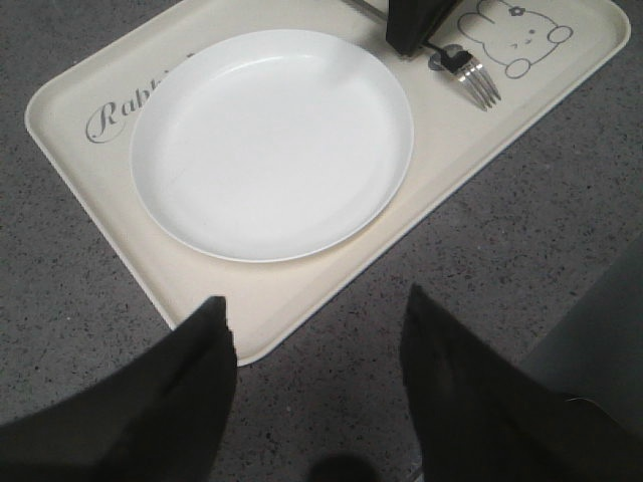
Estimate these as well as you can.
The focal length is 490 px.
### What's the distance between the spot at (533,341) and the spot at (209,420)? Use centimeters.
21.9

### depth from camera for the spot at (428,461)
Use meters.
0.100

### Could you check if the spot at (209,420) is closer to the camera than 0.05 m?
no

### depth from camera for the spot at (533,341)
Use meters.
0.266

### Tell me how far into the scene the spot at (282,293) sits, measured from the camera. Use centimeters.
29.0

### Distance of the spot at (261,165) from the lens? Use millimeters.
331

